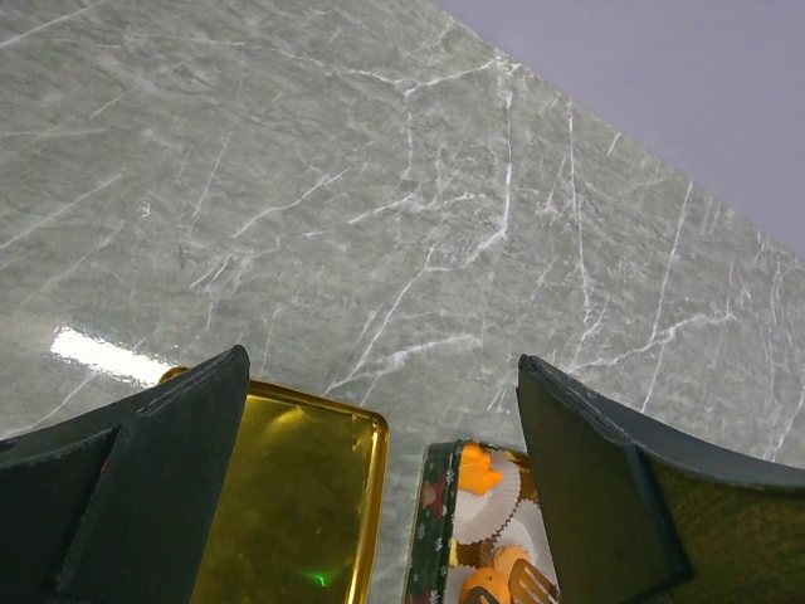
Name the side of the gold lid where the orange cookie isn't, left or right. left
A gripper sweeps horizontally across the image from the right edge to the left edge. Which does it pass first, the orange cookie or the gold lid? the orange cookie
